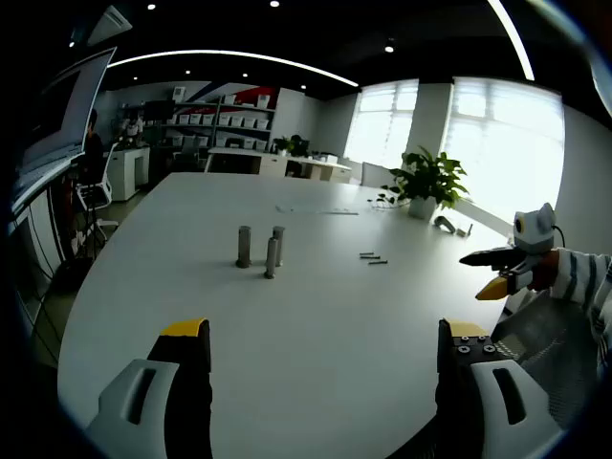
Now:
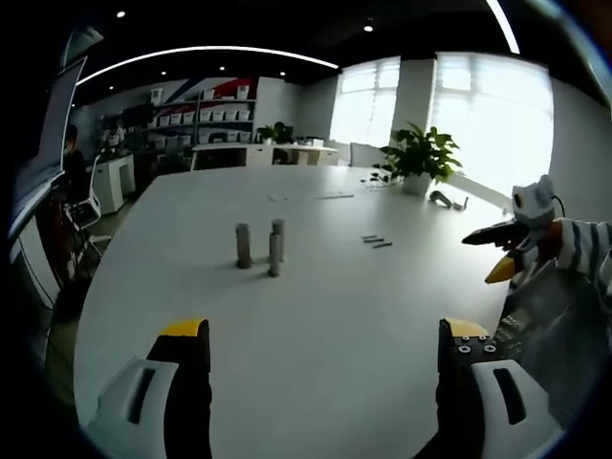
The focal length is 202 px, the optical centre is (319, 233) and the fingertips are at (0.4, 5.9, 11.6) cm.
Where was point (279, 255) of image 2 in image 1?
[276, 258]
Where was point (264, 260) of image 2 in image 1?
[261, 262]
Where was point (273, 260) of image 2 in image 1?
[269, 263]
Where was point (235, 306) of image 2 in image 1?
[230, 304]
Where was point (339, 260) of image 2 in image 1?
[336, 273]
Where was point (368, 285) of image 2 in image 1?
[361, 299]
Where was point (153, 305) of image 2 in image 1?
[152, 296]
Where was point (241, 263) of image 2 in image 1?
[240, 262]
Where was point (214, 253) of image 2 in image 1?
[216, 252]
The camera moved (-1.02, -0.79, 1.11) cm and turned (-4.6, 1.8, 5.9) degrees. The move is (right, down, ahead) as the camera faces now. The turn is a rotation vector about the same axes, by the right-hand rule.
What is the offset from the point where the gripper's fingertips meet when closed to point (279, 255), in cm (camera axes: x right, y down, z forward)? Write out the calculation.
In image 1: (276, 258)
Lens distortion: small
Without the rotation = (276, 258) rotated by (4.6, -1.8, -5.9) degrees = (272, 246)
Disparity in y = 246 − 255 = -9 px, too small to triangulate
Depth by eye ≈ 27.9 cm
Right of the camera = (x − centre x) × depth ÷ focal length = (279 − 319) × 27.9 ÷ 202 = -5.5 cm
Down from the camera = (y − centre y) × depth ÷ focal length = (255 − 233) × 27.9 ÷ 202 = 3.0 cm
From the fingertips = (right, down, depth) − fingertips = (-5.5, 3.0, 27.9) − (0.4, 5.9, 11.6) = (-5.9, -2.9, 16.3) cm
Between the fingers? no
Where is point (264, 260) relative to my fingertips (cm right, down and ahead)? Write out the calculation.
In image 1: (261, 262)
Lens distortion: small
Without the rotation = (261, 262) rotated by (4.6, -1.8, -5.9) degrees = (257, 252)
Disparity in y = 252 − 260 = -8 px, too small to triangulate
Depth by eye ≈ 31.0 cm
Right of the camera ≈ -8.8 cm
Down from the camera ≈ 4.3 cm
From the fingertips = (right, down, depth) − fingertips = (-8.8, 4.3, 31.0) − (0.4, 5.9, 11.6) = (-9.2, -1.6, 19.4) cm
Between the fingers? no
